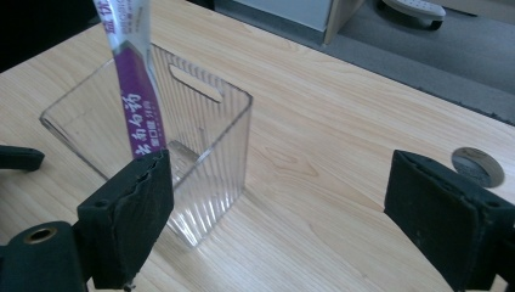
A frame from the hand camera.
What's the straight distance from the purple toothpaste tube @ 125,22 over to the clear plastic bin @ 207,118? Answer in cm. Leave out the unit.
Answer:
9
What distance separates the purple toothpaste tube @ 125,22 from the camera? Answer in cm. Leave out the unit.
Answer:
16
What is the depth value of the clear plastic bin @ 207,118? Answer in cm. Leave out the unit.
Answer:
21
